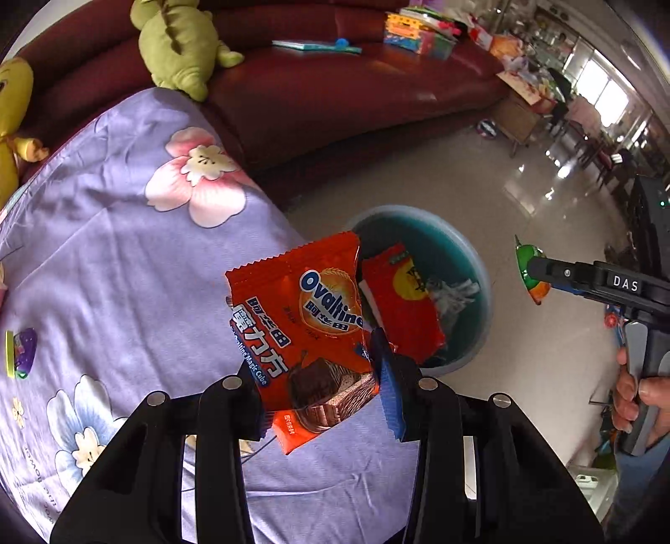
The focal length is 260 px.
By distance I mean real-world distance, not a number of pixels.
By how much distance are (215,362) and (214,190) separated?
0.160 metres

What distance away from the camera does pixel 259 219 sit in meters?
0.220

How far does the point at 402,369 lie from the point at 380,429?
114 mm

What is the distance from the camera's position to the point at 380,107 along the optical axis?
0.593 meters

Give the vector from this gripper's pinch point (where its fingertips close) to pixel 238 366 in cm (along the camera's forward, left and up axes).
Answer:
(3.9, 6.4, -3.3)

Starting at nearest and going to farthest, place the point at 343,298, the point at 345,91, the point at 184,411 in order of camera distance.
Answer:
1. the point at 184,411
2. the point at 343,298
3. the point at 345,91

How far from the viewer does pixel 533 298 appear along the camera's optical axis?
0.557 ft

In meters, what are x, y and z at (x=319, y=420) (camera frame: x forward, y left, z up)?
(0.089, 0.003, -0.058)

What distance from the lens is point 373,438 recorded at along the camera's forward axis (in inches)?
6.26

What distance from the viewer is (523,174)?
1.301 m

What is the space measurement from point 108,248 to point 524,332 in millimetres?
1180

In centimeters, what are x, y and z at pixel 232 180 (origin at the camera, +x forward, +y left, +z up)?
(23.2, 9.3, 9.1)

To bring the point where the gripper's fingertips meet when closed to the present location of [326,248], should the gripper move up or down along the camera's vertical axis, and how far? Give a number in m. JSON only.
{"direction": "up", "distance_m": 0.045}

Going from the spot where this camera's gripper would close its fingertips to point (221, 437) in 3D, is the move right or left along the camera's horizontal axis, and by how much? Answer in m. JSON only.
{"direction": "left", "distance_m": 0.027}

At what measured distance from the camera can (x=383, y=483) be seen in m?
0.142

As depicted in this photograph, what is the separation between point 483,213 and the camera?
1011 millimetres

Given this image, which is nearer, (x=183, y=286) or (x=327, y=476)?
(x=327, y=476)

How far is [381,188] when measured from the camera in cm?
95.5

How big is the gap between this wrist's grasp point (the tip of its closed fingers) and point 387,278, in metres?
0.273

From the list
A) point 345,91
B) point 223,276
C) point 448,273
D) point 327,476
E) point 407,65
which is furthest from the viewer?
point 407,65

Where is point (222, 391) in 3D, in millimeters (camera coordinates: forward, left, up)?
(71, 33, -38)

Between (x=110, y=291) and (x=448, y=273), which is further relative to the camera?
(x=448, y=273)

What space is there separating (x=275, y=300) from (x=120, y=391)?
179 mm

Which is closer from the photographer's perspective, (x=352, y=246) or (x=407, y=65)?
(x=352, y=246)

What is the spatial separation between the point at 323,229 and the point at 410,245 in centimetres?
46.6

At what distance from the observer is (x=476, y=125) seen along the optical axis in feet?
4.485

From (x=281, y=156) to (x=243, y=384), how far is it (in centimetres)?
52.6
